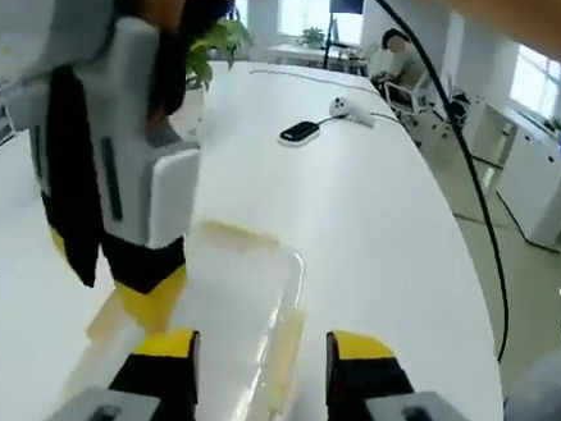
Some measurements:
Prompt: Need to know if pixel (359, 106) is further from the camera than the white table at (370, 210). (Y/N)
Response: Y

